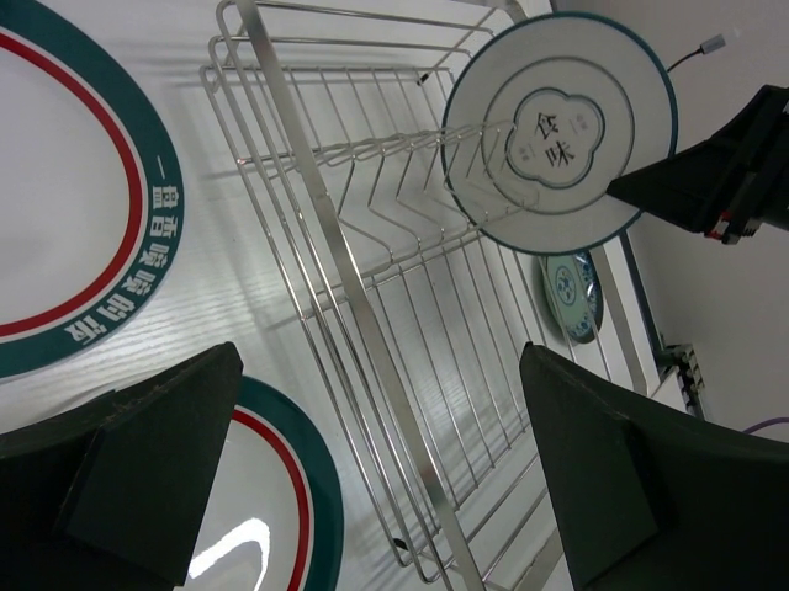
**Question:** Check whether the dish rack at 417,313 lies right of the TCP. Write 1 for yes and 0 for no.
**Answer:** 1

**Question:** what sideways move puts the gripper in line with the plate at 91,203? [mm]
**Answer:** Left by 158 millimetres

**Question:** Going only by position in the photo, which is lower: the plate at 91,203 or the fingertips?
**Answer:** The fingertips

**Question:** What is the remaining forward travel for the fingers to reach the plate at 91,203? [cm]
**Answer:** 12.4 centimetres

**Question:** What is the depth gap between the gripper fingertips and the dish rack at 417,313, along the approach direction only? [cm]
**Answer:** 18.2 centimetres

